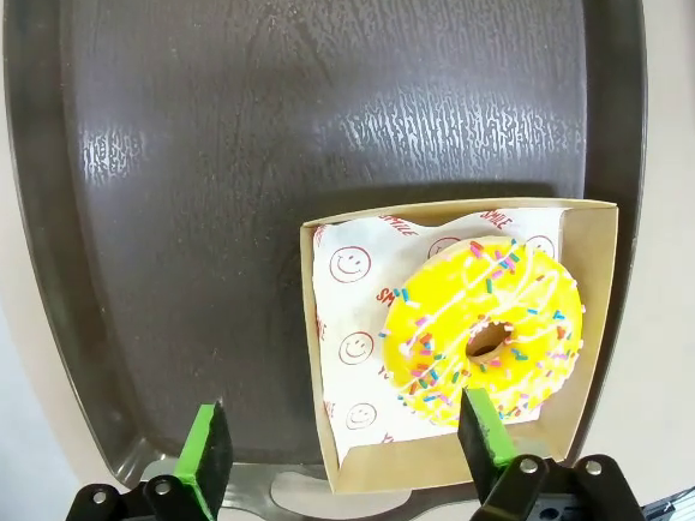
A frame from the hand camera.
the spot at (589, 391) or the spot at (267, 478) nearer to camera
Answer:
the spot at (589, 391)
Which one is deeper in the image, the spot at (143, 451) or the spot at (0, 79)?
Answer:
the spot at (143, 451)
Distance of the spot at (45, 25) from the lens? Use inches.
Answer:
5.9 inches
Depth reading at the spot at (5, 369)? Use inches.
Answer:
9.0 inches
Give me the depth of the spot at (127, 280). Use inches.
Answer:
8.0 inches
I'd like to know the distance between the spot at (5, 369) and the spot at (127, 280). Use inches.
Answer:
5.6 inches
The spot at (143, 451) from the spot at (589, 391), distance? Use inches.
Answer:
10.6 inches
